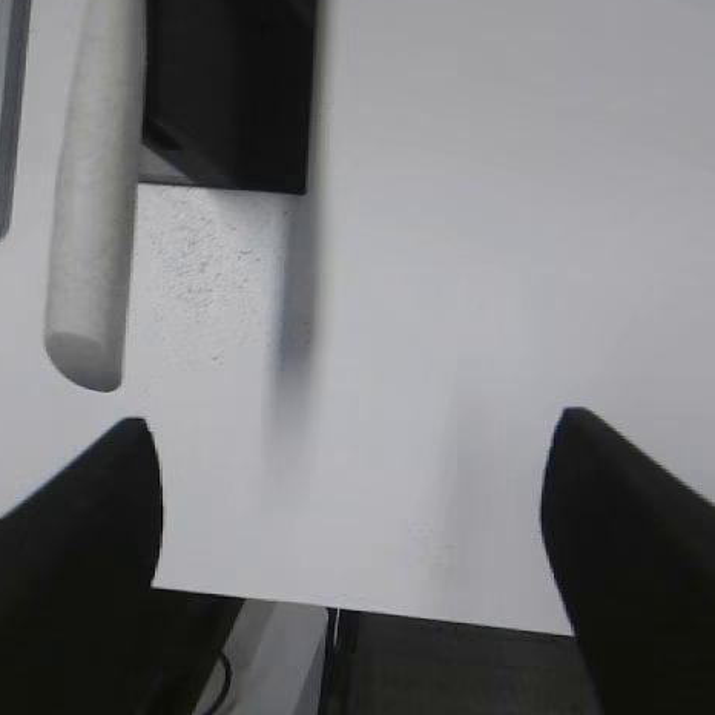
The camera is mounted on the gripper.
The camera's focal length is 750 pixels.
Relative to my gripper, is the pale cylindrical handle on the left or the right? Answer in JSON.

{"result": "left"}

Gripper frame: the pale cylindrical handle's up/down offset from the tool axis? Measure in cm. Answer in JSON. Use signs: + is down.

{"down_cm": -3.2}

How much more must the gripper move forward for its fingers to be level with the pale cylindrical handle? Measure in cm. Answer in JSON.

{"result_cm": 10.1}

